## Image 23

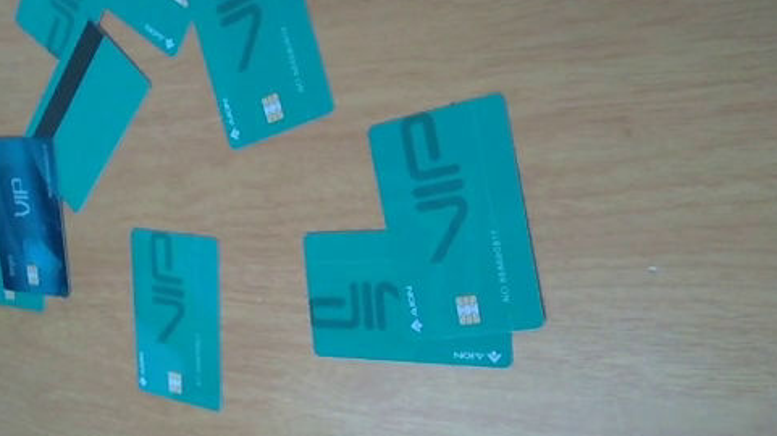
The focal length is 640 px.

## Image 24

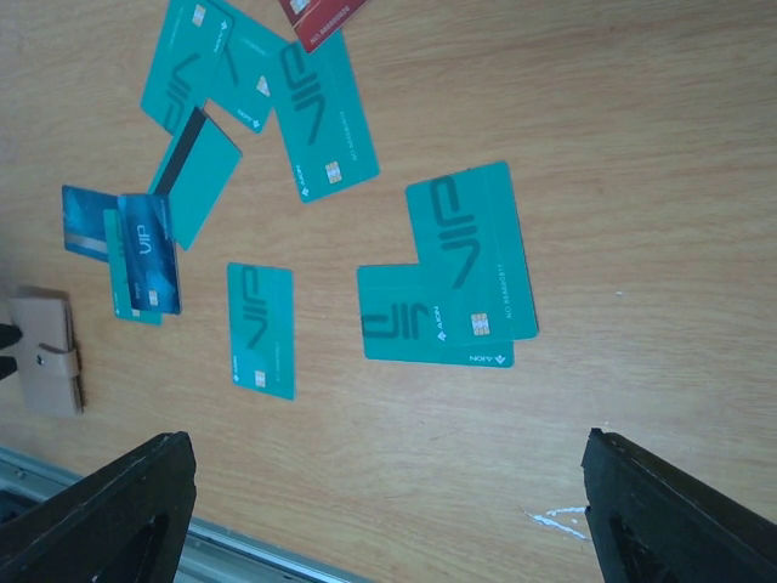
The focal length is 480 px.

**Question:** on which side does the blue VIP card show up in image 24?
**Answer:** left

